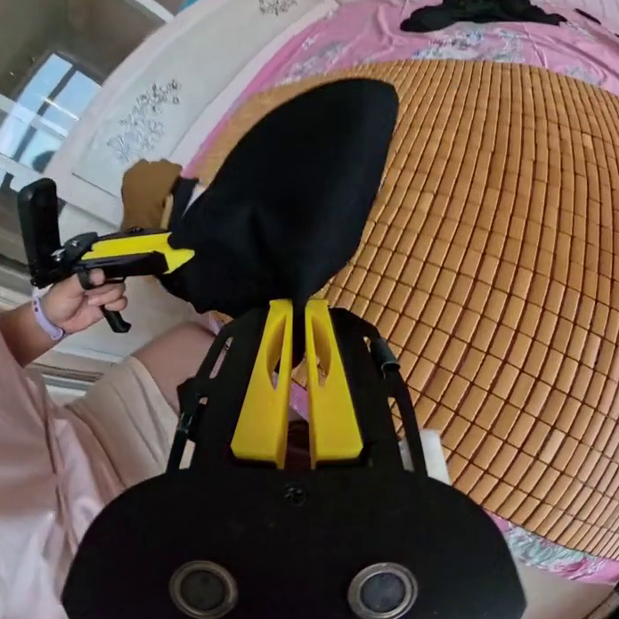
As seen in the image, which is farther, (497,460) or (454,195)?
(454,195)

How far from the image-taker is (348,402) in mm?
72

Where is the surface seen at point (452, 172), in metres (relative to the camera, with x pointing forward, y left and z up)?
(0.350, -0.248, 0.229)

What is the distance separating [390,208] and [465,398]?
0.310m

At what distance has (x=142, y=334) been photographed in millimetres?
1330

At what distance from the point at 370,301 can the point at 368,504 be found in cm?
34.3

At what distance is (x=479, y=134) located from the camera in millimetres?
341

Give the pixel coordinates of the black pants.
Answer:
[295, 193]

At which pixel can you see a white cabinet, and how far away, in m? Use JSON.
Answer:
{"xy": [171, 104], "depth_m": 0.762}

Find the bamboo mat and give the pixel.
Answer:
(535, 264)

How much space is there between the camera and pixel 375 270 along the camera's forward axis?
38.0 centimetres

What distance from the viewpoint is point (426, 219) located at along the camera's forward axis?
14.08 inches

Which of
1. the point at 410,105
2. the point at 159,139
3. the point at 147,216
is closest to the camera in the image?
the point at 410,105

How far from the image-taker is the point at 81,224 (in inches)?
32.74

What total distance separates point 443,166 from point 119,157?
45.85 inches

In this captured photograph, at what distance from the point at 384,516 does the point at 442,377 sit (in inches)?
11.83

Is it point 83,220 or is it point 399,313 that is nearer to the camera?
point 399,313

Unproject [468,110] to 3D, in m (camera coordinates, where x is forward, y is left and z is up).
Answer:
(0.359, -0.341, 0.406)

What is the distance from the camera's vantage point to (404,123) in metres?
0.428

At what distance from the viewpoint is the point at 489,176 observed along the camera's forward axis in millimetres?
319
